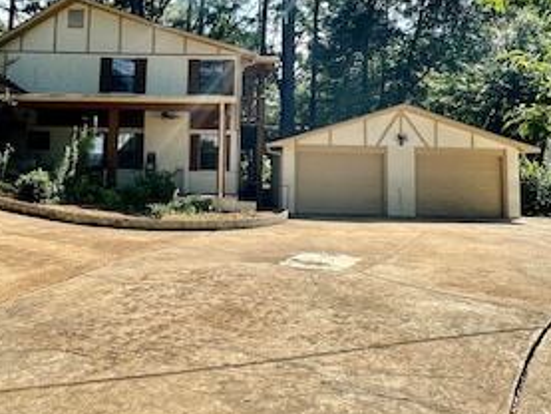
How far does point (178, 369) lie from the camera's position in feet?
13.2

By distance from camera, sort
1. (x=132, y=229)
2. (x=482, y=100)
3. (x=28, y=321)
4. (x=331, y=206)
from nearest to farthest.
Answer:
(x=28, y=321)
(x=132, y=229)
(x=331, y=206)
(x=482, y=100)

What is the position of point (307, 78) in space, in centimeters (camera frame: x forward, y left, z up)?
(3286, -198, 864)

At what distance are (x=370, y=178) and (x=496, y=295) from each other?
10329 millimetres

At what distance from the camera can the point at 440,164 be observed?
54.5 feet

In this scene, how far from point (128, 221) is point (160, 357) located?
7.06m

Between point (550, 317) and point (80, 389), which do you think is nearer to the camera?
point (80, 389)

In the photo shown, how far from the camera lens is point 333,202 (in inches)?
657

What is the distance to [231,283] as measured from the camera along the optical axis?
21.3 ft

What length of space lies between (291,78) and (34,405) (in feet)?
70.2

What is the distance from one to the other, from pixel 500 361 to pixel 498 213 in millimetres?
13157

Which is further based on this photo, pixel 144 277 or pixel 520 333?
pixel 144 277

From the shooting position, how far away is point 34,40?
16.4m

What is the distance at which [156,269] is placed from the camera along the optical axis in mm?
7089

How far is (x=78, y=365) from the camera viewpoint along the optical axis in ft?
13.1

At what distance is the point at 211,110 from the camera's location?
1651cm

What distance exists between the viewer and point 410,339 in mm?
4827

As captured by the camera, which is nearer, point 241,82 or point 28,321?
point 28,321

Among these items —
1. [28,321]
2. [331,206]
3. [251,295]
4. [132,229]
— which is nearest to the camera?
[28,321]

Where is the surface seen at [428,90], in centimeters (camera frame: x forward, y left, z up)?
(2569, -759, 605)

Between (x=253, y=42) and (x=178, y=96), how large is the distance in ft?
53.2

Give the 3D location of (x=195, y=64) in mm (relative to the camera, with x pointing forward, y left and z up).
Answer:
(16466, 2721, 4856)

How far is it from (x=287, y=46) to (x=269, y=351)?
2086 centimetres
